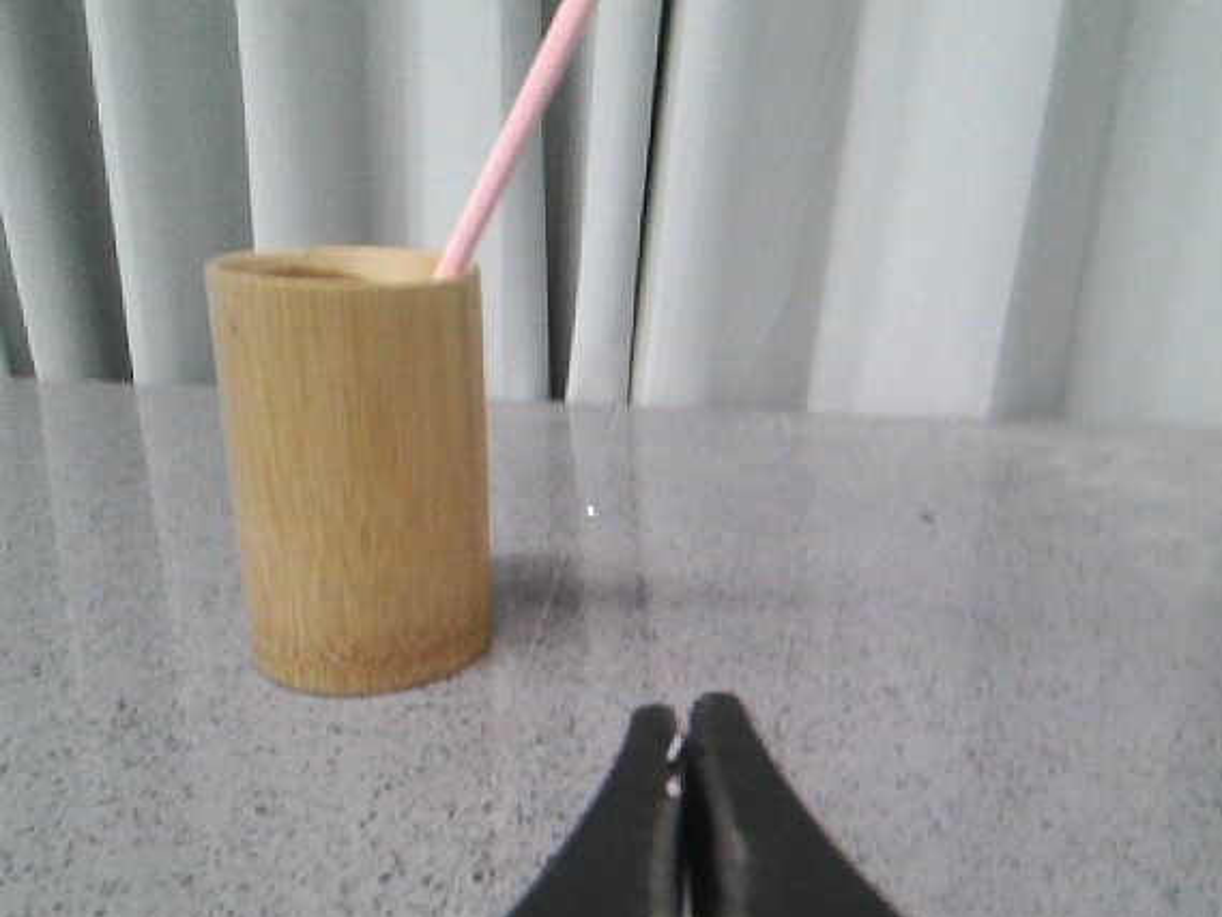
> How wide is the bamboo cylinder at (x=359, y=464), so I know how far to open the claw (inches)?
Maybe 3.0in.
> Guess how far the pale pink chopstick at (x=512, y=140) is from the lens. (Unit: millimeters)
Close to 306mm.
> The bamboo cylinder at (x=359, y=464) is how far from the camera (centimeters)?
Estimated at 31.0cm.
